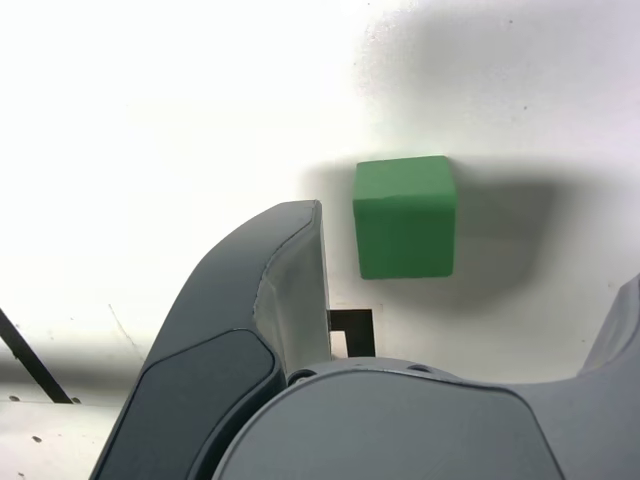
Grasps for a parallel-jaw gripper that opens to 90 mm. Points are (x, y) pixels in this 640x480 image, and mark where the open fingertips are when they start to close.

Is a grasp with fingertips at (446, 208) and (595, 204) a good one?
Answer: No

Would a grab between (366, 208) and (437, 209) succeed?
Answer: No

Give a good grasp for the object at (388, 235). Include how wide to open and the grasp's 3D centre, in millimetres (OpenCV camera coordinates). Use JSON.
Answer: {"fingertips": [[335, 207], [471, 203]], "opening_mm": 62, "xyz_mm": [39, -16, 180]}

